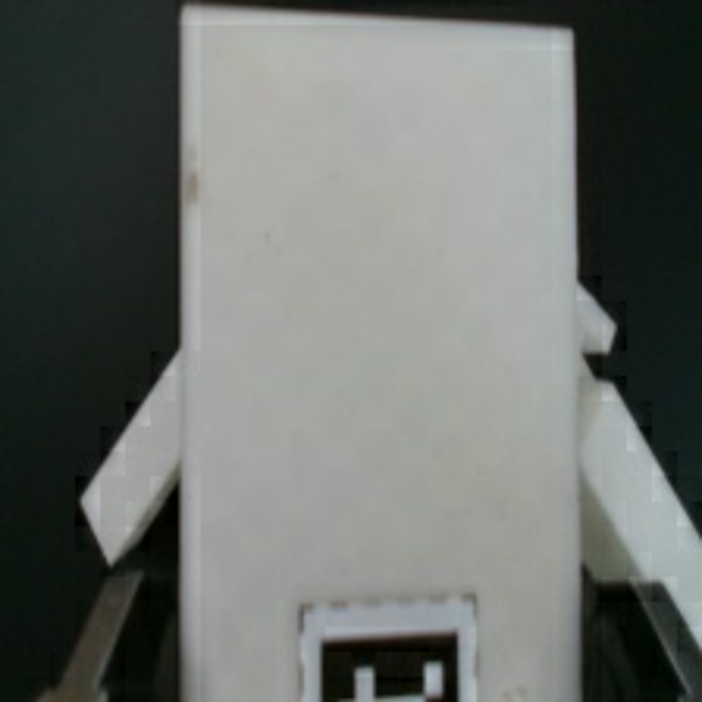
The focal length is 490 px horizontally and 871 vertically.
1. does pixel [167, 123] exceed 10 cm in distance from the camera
Yes
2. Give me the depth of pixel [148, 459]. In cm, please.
21.0 cm
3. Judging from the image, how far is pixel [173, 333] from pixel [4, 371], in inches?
3.3 in
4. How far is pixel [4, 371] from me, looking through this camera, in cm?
24.0 cm
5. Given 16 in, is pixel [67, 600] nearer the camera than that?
Yes
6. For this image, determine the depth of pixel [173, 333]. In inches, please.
9.4 in
